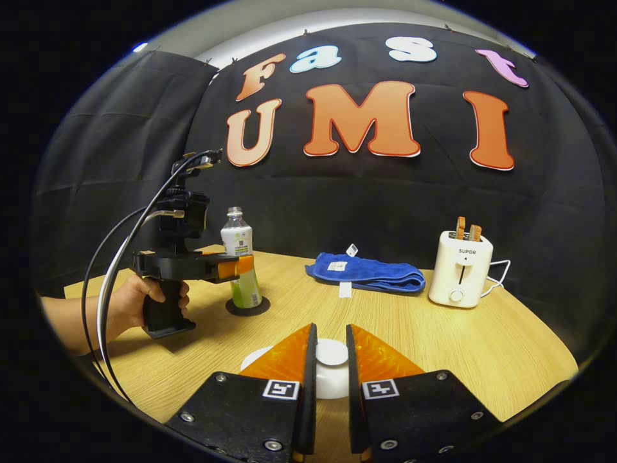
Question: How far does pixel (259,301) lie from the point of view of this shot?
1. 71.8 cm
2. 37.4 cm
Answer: 2. 37.4 cm

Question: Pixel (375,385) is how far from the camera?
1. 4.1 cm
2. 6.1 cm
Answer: 2. 6.1 cm

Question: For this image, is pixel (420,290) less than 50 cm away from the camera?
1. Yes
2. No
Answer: 1. Yes

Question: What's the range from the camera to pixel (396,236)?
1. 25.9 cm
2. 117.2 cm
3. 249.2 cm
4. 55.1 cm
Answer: 4. 55.1 cm

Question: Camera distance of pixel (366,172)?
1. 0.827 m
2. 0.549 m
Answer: 2. 0.549 m

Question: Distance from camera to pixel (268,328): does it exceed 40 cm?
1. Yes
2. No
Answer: 2. No

